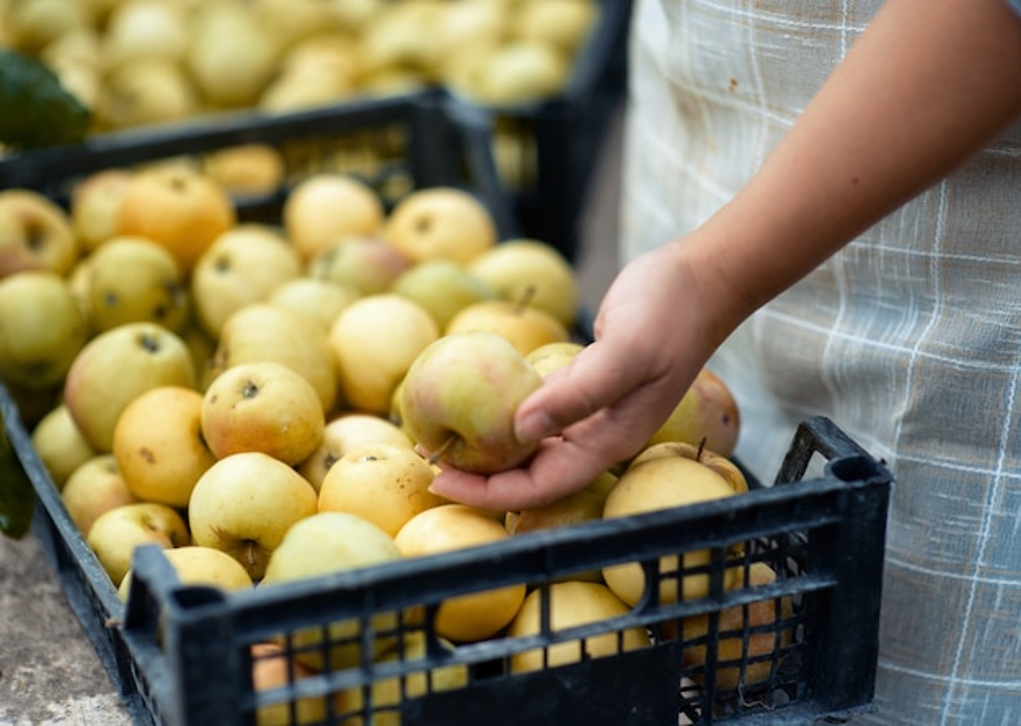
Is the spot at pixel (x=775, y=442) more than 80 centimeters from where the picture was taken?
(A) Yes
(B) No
(A)
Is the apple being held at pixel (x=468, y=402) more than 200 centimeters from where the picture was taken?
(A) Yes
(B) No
(B)
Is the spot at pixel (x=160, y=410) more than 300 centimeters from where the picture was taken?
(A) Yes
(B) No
(B)
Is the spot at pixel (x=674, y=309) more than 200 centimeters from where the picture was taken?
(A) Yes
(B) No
(B)
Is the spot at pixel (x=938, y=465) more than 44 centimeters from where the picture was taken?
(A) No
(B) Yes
(B)
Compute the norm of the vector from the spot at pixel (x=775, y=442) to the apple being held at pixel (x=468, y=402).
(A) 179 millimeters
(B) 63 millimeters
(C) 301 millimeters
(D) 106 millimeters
(C)
